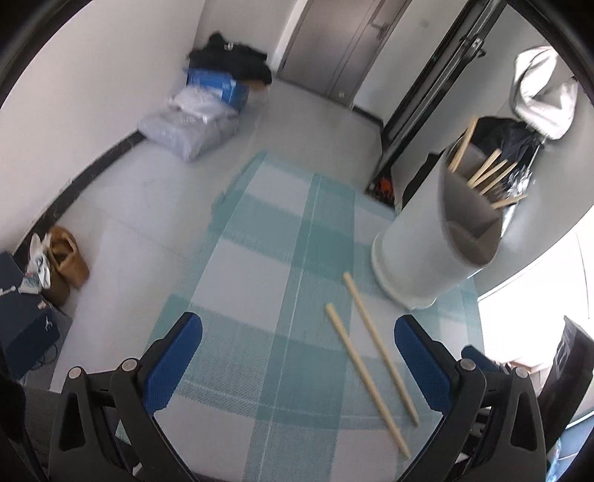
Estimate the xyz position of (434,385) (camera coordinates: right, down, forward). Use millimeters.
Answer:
(51, 49, 63)

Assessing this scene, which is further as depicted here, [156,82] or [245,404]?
[156,82]

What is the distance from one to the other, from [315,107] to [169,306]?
1972 millimetres

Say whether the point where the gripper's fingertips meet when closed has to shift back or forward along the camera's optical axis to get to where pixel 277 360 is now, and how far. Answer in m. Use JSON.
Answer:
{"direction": "forward", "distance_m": 0.037}

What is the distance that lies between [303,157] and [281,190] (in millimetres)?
933

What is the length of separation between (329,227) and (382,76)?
225.6 centimetres

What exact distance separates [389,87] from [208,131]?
188.1 cm

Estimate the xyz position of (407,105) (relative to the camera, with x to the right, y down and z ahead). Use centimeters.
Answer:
(98.0, -131.6, 154.4)

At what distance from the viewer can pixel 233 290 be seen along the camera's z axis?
0.612 ft

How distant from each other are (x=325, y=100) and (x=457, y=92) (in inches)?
60.52

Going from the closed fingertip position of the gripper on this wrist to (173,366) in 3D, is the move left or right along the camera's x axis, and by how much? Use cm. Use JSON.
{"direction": "left", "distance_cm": 4.8}

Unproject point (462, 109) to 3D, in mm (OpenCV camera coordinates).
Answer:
(701, -610, 629)

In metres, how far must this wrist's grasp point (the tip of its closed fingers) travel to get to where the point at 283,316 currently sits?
0.064

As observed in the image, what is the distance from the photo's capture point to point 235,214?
0.230 meters

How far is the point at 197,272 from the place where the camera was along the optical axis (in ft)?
0.596

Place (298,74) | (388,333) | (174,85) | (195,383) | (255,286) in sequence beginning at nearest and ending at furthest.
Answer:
(195,383) < (255,286) < (388,333) < (174,85) < (298,74)

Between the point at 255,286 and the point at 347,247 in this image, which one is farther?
the point at 347,247

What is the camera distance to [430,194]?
177 millimetres

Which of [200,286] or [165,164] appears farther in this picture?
[165,164]

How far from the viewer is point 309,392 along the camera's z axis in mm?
160

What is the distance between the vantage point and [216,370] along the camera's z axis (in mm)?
145

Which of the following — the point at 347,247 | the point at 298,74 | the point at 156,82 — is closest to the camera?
the point at 347,247

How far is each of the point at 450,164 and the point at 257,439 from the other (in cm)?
29.5

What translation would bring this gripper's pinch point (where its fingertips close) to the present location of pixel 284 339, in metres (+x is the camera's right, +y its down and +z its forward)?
(-0.009, 0.036, 0.049)

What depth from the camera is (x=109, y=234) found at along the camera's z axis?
54.4cm

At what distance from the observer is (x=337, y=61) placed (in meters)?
1.603

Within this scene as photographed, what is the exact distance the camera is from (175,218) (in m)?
0.665
